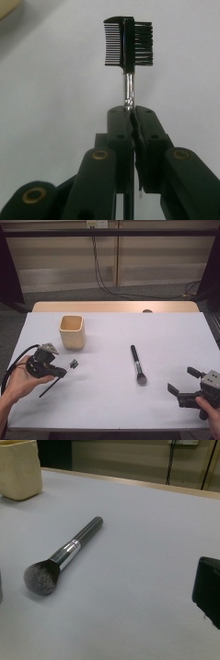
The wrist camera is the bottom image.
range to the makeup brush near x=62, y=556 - 22.7 cm
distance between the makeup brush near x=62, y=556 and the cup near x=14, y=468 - 24.1 cm
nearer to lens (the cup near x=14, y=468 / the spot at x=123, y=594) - the spot at x=123, y=594
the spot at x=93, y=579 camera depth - 22.2 cm
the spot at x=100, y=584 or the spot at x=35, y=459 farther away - the spot at x=35, y=459
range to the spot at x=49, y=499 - 40.7 cm
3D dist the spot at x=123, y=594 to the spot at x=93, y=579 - 3.7 cm
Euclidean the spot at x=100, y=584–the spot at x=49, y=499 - 26.6 cm
